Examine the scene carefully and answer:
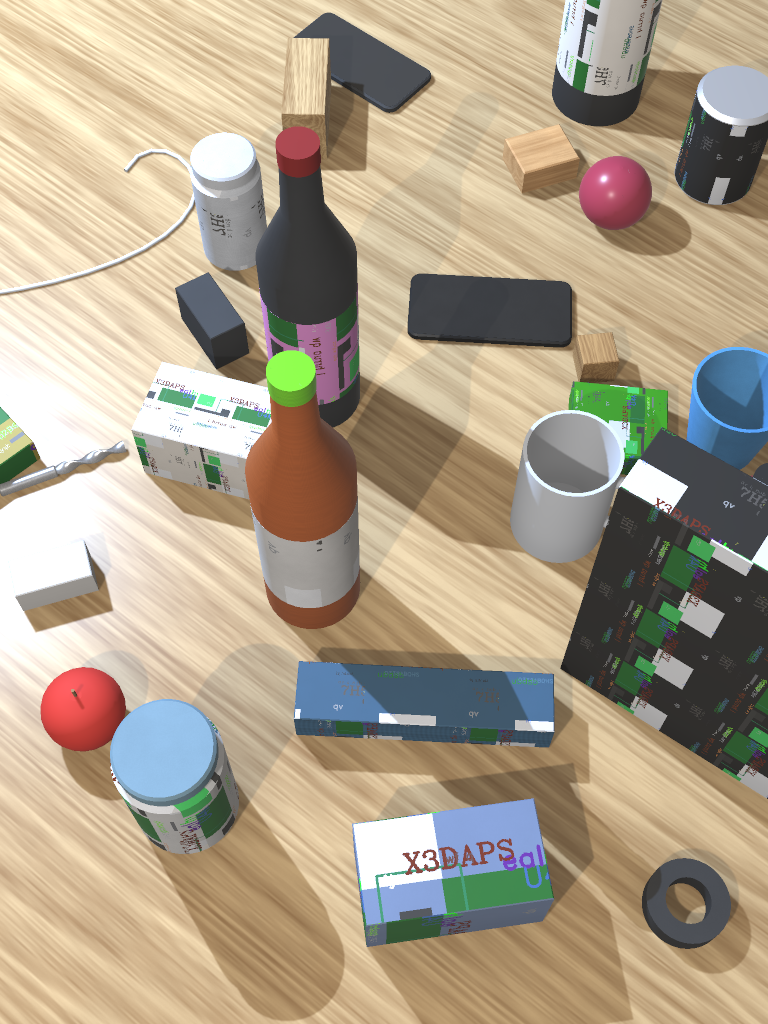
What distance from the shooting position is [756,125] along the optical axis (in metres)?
1.150

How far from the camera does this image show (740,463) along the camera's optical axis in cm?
108.3

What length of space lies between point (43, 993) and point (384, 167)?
79.6cm

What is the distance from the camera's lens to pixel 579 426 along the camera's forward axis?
101.2cm

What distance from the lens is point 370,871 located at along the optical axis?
86.7 centimetres

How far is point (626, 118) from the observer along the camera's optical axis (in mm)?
1295

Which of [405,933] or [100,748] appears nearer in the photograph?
[405,933]

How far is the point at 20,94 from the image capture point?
4.298 ft

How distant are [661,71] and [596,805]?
0.770 meters

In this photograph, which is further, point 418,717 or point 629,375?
point 629,375

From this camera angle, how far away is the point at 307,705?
0.961 m

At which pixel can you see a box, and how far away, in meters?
[200,428], 1.039 meters

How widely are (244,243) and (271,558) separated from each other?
35.7 cm

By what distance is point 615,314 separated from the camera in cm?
118.0

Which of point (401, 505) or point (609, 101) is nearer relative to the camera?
point (401, 505)

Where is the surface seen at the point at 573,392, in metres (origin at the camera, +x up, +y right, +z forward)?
(0.101, 0.161, 1.105)

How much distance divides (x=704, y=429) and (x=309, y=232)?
0.360m

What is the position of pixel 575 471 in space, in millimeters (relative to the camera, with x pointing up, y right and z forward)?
(33, 157, 1069)
